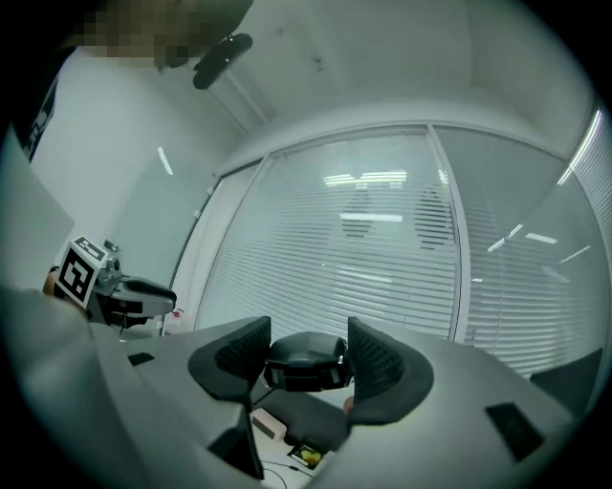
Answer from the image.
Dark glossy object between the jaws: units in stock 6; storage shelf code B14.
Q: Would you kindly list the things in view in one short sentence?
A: In view are gripper jaws, a dark glossy object, a second device with a black-and-white square marker, part of a person, glass panels, blinds and cables.
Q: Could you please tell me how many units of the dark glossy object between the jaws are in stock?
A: There are 6 units in stock.
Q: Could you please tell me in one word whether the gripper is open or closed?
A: Open
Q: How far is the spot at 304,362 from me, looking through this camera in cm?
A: 7.8 cm.
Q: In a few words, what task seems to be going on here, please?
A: Handling a dark, glossy object
